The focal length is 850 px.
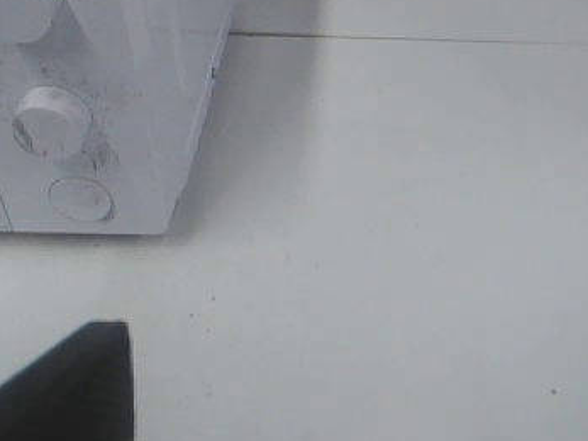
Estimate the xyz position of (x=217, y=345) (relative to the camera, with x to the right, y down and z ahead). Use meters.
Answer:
(-0.042, 0.069, 0.491)

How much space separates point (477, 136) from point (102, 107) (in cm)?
27.5

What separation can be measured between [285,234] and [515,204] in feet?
0.511

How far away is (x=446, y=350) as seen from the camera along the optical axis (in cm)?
47.9

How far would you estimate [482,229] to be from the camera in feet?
1.779

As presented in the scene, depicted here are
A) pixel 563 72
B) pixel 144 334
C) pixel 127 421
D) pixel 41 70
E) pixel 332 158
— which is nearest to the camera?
pixel 127 421

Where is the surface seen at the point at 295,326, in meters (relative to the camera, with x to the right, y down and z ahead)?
(0.001, 0.061, 0.497)

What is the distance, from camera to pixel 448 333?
0.486 meters

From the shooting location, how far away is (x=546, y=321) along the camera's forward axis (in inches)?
19.26

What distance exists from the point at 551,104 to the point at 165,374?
351 mm

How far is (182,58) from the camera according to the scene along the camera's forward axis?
53.5 cm

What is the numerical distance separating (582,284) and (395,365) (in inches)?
5.12

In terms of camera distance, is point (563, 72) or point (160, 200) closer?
point (160, 200)

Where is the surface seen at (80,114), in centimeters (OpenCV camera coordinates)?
(-11.1, -5.6, 45.7)

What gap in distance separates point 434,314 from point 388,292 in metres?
0.031

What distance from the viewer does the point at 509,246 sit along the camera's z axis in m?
0.532

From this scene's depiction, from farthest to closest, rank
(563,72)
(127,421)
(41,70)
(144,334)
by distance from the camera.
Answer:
(563,72), (144,334), (41,70), (127,421)

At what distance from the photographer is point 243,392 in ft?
1.538

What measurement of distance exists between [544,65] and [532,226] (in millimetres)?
185

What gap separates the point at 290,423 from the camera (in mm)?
454

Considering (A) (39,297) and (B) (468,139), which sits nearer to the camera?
(A) (39,297)

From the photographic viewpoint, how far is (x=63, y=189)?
0.509 meters

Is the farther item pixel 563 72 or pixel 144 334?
pixel 563 72
